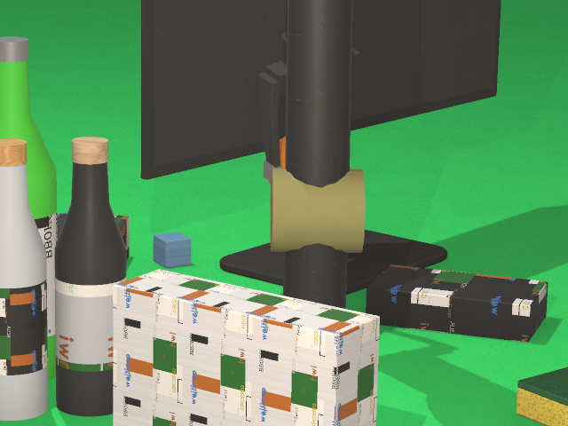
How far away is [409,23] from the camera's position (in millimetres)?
2101

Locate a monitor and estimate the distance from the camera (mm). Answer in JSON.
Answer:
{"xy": [243, 37], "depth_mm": 1884}

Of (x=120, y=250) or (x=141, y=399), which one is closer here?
(x=141, y=399)

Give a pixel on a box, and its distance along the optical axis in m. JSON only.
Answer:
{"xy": [458, 303], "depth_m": 1.830}

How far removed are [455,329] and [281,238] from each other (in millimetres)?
379

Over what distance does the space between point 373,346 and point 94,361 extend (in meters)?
0.318

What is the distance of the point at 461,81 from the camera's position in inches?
86.65

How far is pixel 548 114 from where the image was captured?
9.558 ft

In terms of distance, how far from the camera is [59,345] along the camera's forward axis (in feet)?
5.241

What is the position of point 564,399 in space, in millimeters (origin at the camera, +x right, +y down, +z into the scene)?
(233, 155, 1575)

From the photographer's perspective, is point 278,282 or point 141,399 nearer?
point 141,399

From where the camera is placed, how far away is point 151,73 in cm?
178.9

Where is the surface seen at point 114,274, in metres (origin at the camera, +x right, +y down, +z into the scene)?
(-0.141, 0.051, 1.577)

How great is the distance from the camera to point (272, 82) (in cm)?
172.3

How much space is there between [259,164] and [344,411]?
3.996 feet

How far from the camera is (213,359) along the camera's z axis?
4.540 ft

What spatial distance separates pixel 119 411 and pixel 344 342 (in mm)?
214

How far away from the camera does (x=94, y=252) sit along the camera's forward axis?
156.6cm
